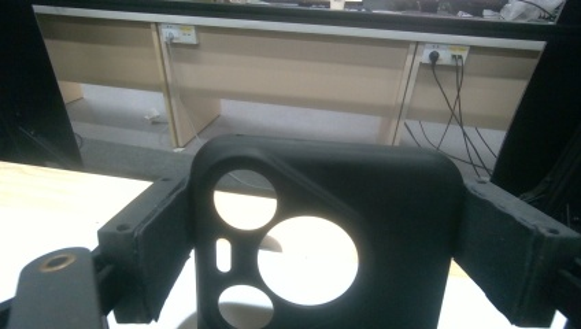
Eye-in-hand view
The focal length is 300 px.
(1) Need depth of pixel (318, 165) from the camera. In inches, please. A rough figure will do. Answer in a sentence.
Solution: Pixel (318, 165) is at a depth of 3in.
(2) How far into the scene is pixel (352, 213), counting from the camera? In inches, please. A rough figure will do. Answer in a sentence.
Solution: The distance from the camera to pixel (352, 213) is 3in.
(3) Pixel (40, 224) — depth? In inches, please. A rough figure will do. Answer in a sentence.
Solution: The range from the camera to pixel (40, 224) is 11in.
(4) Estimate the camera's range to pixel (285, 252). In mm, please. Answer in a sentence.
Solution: Pixel (285, 252) sits 262mm from the camera.
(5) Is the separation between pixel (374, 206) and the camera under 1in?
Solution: No.
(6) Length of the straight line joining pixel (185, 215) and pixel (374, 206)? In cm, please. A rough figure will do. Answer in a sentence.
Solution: Pixel (374, 206) lies at a distance from pixel (185, 215) of about 5cm.
